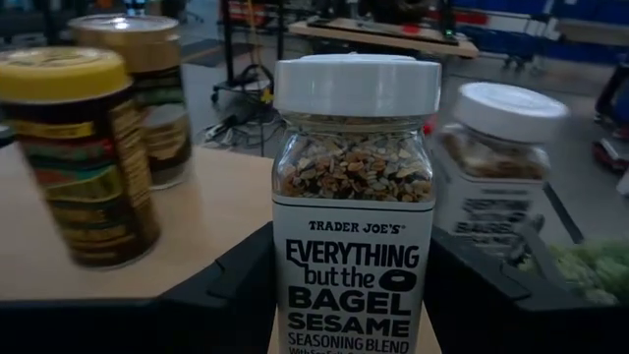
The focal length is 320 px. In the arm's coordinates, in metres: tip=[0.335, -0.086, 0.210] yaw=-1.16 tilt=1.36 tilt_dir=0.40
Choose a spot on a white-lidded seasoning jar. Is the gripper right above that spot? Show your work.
White-lidded seasoning jar: at (354, 198)
Spot straight below the gripper: (333, 350)
Gap right in the picture ≈ -0.002 m
Gap up in the picture ≈ -0.021 m, after correcting for the viewing angle (in raw pixels, the point is above the landing spot)
Picture right, in the arm's axes = (cos(yaw), sin(yaw)) = (cos(-1.16), sin(-1.16)) = (0.399, -0.917)
Picture up, in the arm's axes = (-sin(yaw), cos(yaw)) = (0.917, 0.399)
Move = gap right · picture right + gap up · picture up = -0.002 · (0.399, -0.917) + (-0.021) · (0.917, 0.399) = (-0.020, -0.007) m
Goal = tip + move = (0.335, -0.086) + (-0.020, -0.007) = (0.315, -0.093) m
Length of the move = √((-0.020)² + (-0.007)²) = 0.021 m
Lined up (within 0.02 m)? 0.021 ≥ 0.02, so no
